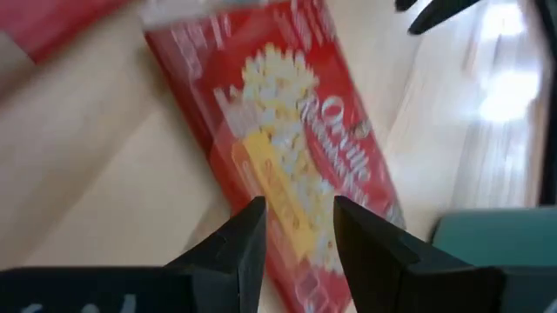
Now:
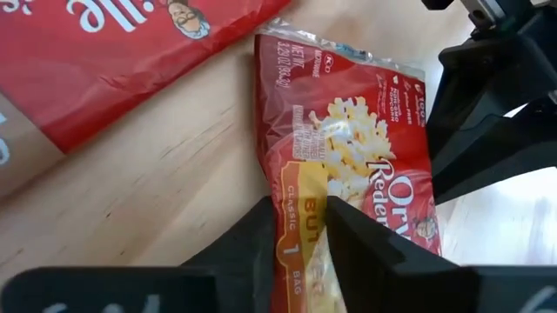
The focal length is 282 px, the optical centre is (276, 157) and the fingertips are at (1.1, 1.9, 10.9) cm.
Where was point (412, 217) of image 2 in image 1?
[348, 127]
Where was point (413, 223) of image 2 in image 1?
[351, 130]
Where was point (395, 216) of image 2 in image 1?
[335, 135]
